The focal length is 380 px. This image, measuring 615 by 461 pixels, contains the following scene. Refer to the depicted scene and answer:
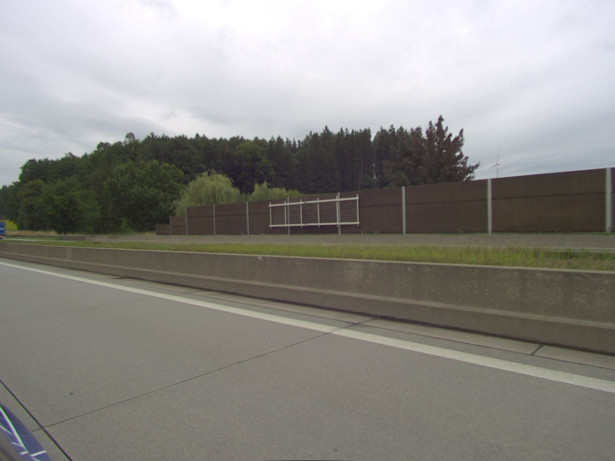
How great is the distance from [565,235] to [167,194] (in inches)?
2373

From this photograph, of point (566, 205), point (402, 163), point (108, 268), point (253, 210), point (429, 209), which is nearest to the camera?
point (108, 268)

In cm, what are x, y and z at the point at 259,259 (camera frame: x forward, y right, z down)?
(898, -113, 66)

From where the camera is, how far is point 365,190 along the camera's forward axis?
3016 centimetres

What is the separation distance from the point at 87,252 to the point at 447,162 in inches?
975

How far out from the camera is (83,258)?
16525 mm

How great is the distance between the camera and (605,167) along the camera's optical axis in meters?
20.2

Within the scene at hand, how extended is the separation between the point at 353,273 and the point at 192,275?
5431 millimetres

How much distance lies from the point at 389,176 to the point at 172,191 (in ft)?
159

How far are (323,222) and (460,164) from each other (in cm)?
1186

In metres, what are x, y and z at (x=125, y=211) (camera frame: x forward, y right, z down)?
(70.02, -33.15, -3.45)

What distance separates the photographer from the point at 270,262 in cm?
871

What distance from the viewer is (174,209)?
65.4 m

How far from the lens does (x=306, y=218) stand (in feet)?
113

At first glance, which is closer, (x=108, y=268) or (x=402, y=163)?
(x=108, y=268)

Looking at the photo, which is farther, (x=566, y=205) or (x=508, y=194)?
(x=508, y=194)

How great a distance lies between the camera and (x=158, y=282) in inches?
467

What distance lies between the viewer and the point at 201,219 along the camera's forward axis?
45758 millimetres

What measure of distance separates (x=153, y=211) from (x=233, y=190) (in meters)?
14.3

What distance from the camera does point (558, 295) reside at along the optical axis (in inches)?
198

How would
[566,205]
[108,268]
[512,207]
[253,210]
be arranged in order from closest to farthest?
1. [108,268]
2. [566,205]
3. [512,207]
4. [253,210]

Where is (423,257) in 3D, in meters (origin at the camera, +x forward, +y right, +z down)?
(6.61, 2.00, 0.46)
